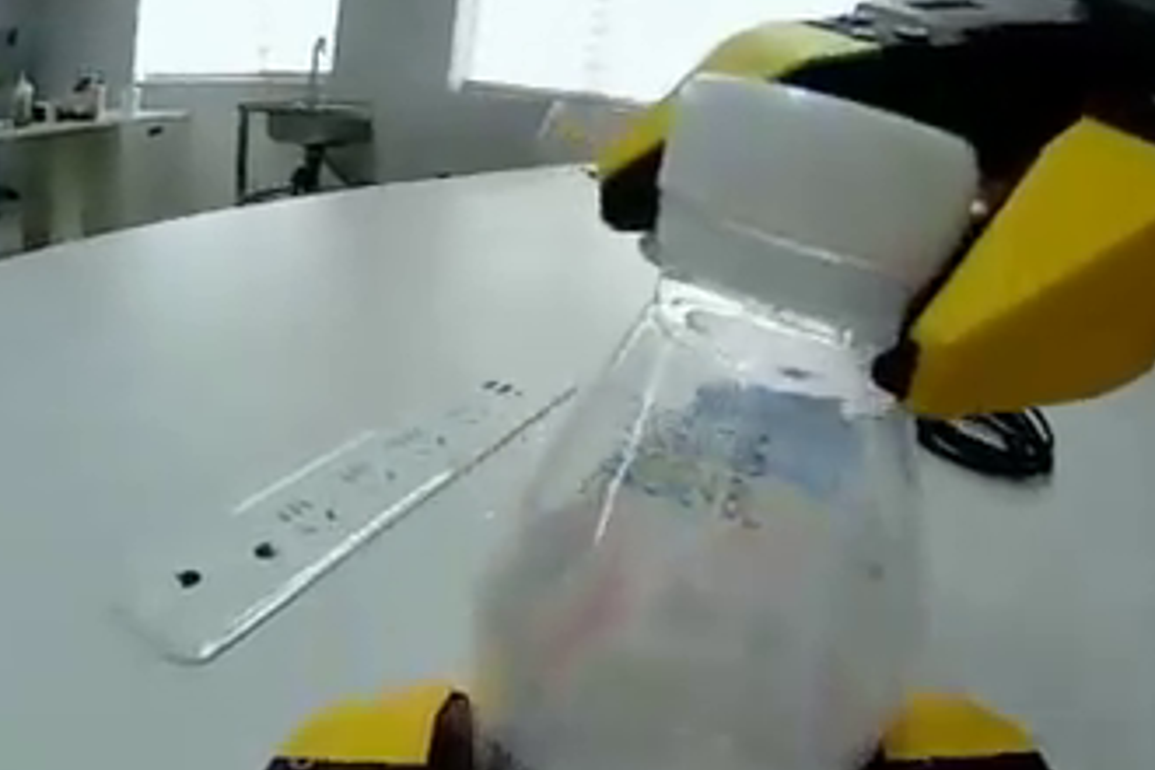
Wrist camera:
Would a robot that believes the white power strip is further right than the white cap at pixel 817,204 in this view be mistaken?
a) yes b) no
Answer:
a) yes
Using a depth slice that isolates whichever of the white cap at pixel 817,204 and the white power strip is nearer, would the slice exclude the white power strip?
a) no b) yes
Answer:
b) yes
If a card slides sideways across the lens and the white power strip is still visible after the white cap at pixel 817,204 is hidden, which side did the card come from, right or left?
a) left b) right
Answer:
b) right
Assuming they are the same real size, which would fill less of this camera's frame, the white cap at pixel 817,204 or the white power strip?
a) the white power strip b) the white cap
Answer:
a) the white power strip
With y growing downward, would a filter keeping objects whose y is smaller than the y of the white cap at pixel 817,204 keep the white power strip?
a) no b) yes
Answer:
a) no
